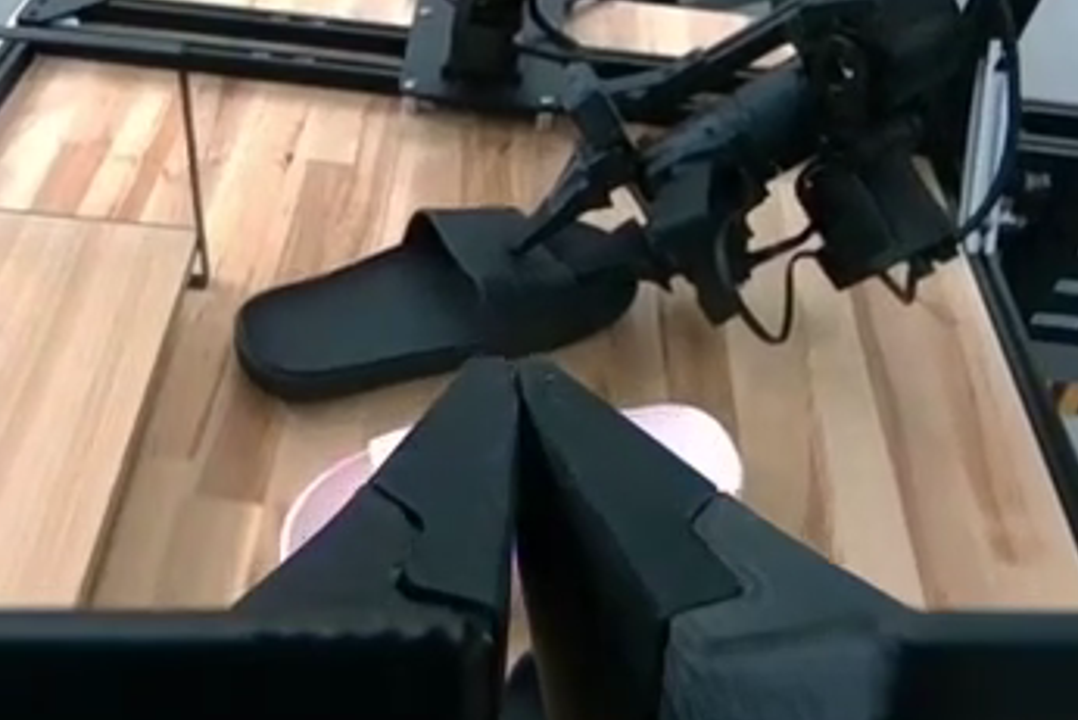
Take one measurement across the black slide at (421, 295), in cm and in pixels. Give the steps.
True size ≈ 24.4 cm
Edges: (237, 336), (617, 252)
Size in pixels = √((617 - 237)² + (336 - 252)²) = 389 px
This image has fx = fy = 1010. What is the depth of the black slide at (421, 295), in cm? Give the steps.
Depth = focal length · true size / size in pixels = 1010 · 24.4 / 389 = 63.4 cm
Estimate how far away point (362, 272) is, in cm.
65.5
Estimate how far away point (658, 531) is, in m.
0.068
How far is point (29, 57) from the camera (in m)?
0.832
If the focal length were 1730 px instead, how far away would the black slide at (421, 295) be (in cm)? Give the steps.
Depth = focal length · true size / size in pixels = 1730 · 24.4 / 389 = 108.5 cm
